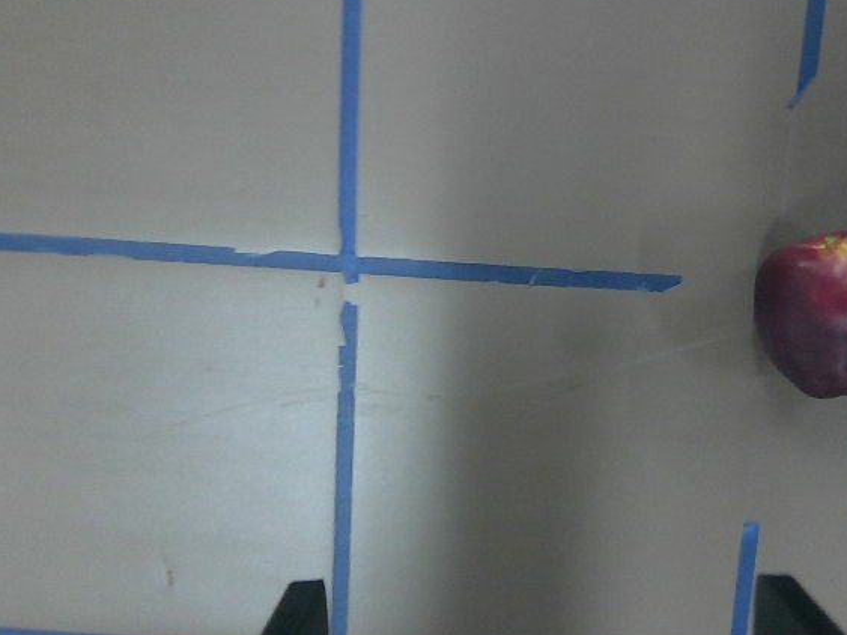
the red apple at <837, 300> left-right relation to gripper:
Right.
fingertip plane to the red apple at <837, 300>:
7 in.
